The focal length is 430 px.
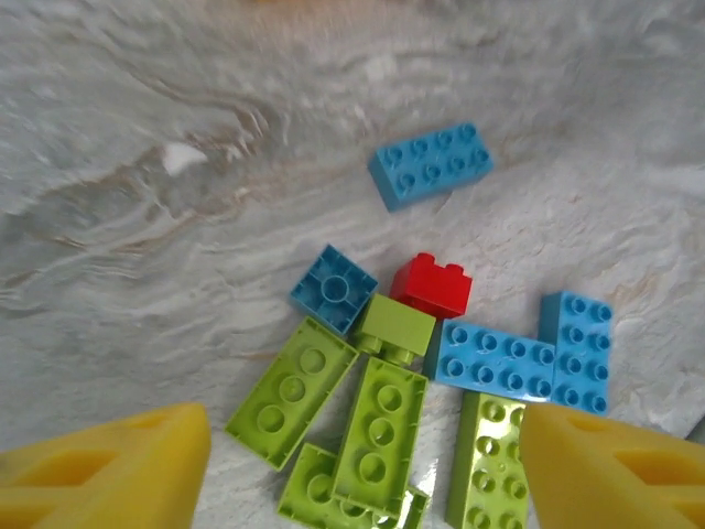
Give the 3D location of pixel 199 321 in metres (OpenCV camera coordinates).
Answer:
(-0.077, 0.027, 0.209)

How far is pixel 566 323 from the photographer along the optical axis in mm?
230

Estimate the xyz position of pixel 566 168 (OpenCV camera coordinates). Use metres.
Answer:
(0.136, -0.063, 0.280)

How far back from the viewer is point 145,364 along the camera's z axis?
0.200 meters

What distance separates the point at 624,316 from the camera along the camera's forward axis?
26.1 cm

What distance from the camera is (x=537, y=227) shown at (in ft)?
0.866

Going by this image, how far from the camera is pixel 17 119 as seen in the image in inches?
8.46

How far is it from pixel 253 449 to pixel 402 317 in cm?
8.9

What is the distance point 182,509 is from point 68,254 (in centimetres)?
16.9

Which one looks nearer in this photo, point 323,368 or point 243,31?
point 323,368

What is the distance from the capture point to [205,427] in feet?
0.306

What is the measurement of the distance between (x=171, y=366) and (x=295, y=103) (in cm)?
15.8

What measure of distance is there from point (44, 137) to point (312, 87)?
0.143 meters

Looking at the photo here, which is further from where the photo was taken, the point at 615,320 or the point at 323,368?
the point at 615,320

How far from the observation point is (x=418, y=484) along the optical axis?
212 millimetres

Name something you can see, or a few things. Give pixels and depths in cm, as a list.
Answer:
- loose legos [386,365]: 21.1 cm
- marbled grey table [166,165]: 22.5 cm

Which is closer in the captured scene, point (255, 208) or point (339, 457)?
point (339, 457)

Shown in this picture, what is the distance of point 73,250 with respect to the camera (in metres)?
0.205
